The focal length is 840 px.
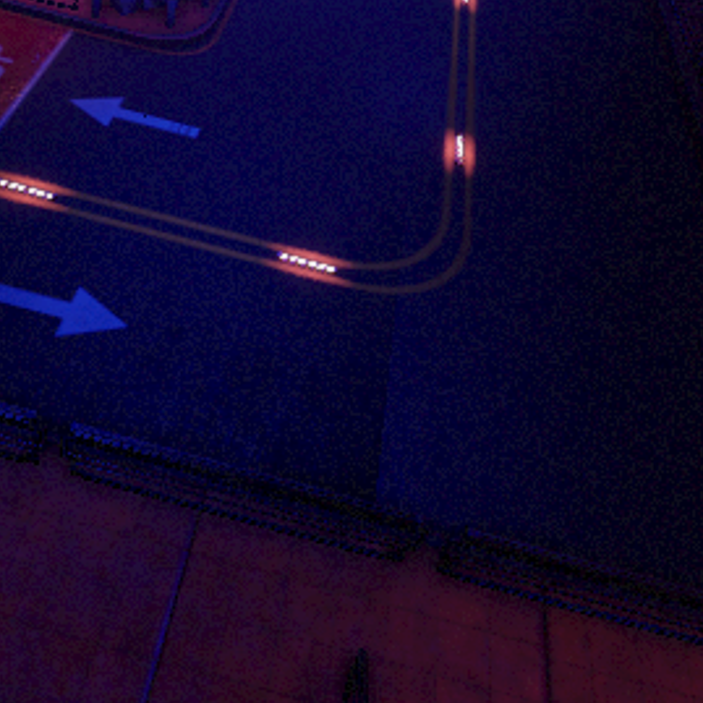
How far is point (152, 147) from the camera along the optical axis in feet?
55.8

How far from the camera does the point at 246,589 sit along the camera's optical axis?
39.1ft

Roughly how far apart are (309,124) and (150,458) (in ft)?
30.8

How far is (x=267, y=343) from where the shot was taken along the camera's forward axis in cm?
1468

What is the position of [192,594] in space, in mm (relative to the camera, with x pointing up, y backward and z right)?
(-3073, -11672, -2155)

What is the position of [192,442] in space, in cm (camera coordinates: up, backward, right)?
(-130, -1319, -250)

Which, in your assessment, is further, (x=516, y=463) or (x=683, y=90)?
(x=683, y=90)

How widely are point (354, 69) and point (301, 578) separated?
43.6ft

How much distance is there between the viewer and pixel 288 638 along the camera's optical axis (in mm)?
11688

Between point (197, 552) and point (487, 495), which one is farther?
point (487, 495)

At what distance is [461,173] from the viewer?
18.9 meters

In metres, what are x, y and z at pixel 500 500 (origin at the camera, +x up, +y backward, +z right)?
(-2.17, -13.99, 2.26)

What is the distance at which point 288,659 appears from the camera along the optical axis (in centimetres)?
1154

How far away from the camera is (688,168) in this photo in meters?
21.2

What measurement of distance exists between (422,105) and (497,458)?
972 centimetres

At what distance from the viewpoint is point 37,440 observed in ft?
40.5

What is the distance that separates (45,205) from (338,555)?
8.38 meters

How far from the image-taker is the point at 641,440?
1545 cm

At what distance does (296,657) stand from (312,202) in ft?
29.2

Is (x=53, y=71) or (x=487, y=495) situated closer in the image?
(x=487, y=495)

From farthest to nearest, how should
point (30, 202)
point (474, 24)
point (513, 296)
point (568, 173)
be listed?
point (474, 24) > point (568, 173) > point (513, 296) > point (30, 202)

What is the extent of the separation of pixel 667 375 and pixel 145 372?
9683 millimetres

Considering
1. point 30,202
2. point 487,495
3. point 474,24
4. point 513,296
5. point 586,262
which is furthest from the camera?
point 474,24
